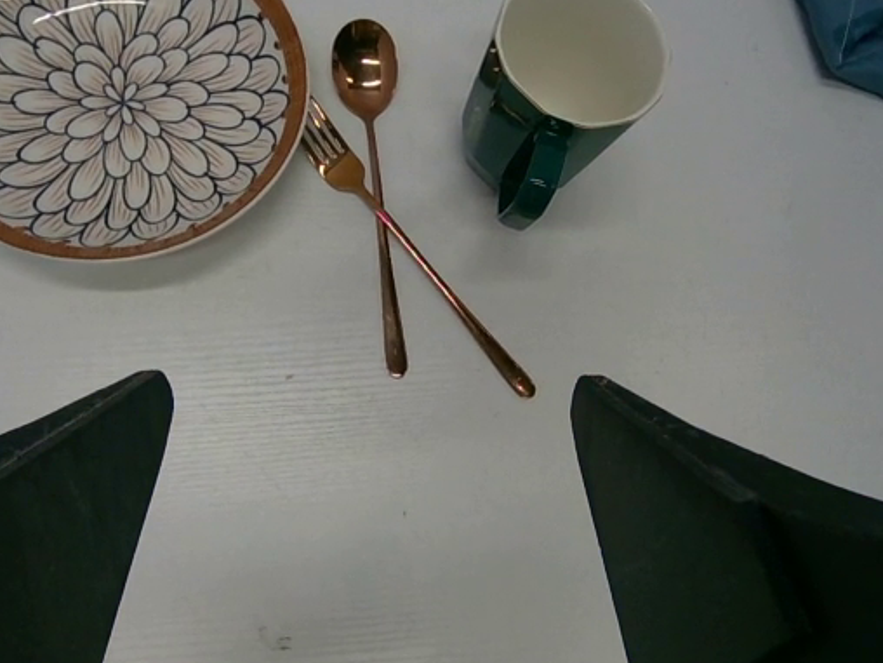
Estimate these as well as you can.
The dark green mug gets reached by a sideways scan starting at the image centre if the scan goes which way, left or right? right
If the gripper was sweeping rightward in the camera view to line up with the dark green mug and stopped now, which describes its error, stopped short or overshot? stopped short
